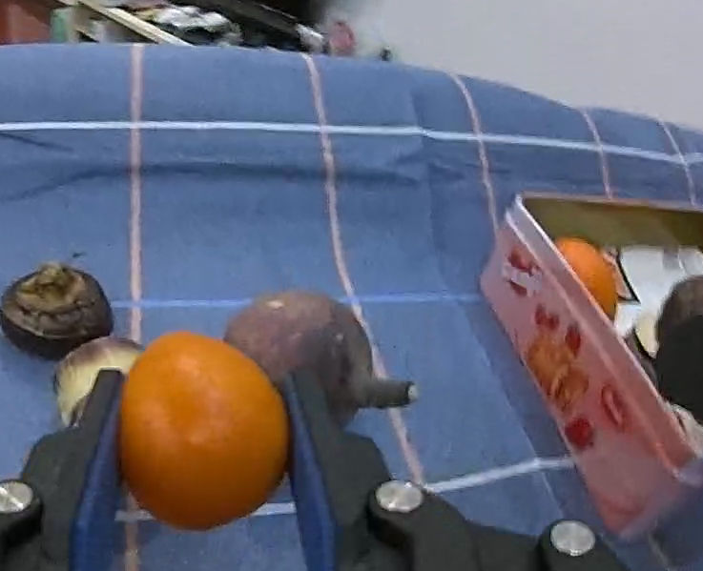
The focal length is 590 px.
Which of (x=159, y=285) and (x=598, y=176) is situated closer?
(x=159, y=285)

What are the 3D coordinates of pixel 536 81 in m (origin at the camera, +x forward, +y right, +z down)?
(1.239, 0.444, -0.446)

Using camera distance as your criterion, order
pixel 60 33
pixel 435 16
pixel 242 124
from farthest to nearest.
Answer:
1. pixel 60 33
2. pixel 435 16
3. pixel 242 124

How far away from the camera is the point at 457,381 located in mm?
227

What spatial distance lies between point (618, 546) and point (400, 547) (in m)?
0.150

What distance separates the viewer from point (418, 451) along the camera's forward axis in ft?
0.645

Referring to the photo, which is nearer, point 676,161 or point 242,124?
point 242,124

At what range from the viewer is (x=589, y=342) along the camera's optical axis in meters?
0.205

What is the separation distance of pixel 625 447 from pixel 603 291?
69mm

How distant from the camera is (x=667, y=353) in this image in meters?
0.106

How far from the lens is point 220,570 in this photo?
14.7 cm

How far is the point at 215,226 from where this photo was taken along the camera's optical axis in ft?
0.829

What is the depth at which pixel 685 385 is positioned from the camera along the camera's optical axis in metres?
0.104

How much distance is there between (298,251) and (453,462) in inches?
4.61

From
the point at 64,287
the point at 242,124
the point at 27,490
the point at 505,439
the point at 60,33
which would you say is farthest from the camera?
the point at 60,33

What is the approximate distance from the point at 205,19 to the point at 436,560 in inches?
69.87

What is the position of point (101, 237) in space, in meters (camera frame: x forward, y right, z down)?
(0.234, -0.107, -0.020)

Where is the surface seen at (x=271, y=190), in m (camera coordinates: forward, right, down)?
(0.266, -0.037, -0.044)

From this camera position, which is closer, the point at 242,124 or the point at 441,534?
the point at 441,534

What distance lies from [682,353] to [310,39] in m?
1.435

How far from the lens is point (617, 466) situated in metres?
0.186

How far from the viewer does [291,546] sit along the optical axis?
0.159 meters

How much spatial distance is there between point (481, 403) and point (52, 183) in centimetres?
20.6
